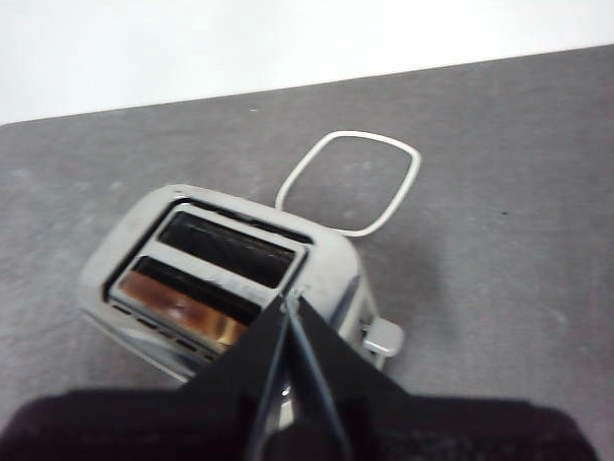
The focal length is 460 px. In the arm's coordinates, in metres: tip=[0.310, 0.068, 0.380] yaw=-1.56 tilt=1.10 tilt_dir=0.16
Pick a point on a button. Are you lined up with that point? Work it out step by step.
Button: at (383, 335)
Spot straight below the gripper: below the image
Gap right in the image ≈ 0.007 m
Gap up in the image ≈ 0.100 m
Image right, in the arm's axes = (cos(yaw), sin(yaw)) = (cos(-1.56), sin(-1.56)) = (0.011, -1.000)
Image up, in the arm's axes = (-sin(yaw), cos(yaw)) = (1.000, 0.011)
Move = gap right × image right + gap up × image up = 0.007 × (0.011, -1.000) + 0.100 × (1.000, 0.011) = (0.100, -0.006) m
New position = tip + move = (0.310, 0.068) + (0.100, -0.006) = (0.410, 0.062) m
Length of the move = √(0.100² + (-0.006)²) = 0.100 m
Lined up (within 0.02 m)? 0.100 ≥ 0.02, so no
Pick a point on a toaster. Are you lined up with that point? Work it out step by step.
Toaster: at (223, 279)
Spot straight below the gripper: below the image
Gap right in the image ≈ -0.112 m
Gap up in the image ≈ 0.136 m
Image right, in the arm's axes = (cos(yaw), sin(yaw)) = (cos(-1.56), sin(-1.56)) = (0.011, -1.000)
Image up, in the arm's axes = (-sin(yaw), cos(yaw)) = (1.000, 0.011)
Move = gap right × image right + gap up × image up = -0.112 × (0.011, -1.000) + 0.136 × (1.000, 0.011) = (0.135, 0.113) m
New position = tip + move = (0.310, 0.068) + (0.135, 0.113) = (0.445, 0.181) m
Length of the move = √(0.135² + 0.113²) = 0.176 m
Lined up (within 0.02 m)? 0.176 ≥ 0.02, so no
